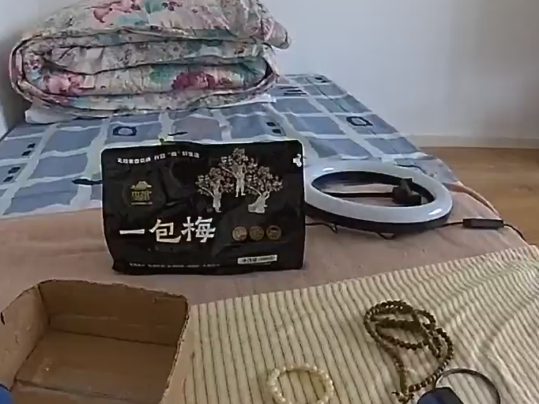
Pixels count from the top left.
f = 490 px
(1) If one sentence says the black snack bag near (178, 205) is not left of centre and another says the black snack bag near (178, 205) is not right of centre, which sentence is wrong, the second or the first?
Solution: The first
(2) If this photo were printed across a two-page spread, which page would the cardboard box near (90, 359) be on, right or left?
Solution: Left
